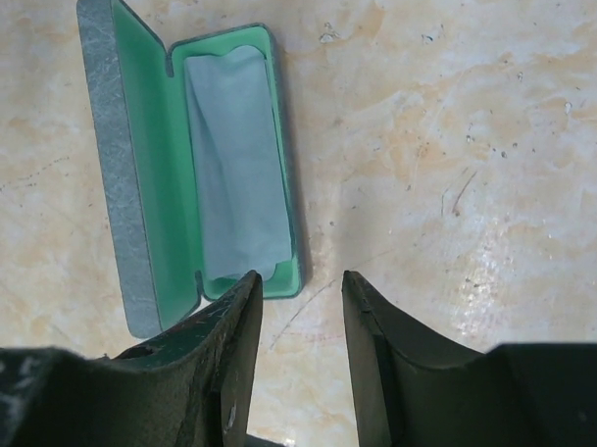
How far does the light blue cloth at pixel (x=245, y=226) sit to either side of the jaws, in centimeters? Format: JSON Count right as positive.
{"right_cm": -4}
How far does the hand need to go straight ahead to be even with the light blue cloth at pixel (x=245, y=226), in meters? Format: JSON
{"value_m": 0.08}
